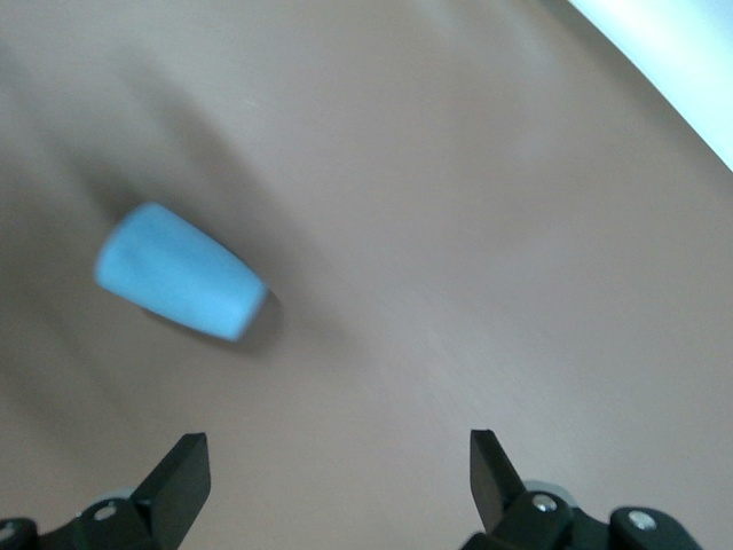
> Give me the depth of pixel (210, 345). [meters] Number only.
0.382
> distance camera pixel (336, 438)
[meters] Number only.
0.384
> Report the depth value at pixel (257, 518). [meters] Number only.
0.378
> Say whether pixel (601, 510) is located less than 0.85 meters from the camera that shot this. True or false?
True
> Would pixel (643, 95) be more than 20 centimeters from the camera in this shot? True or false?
True
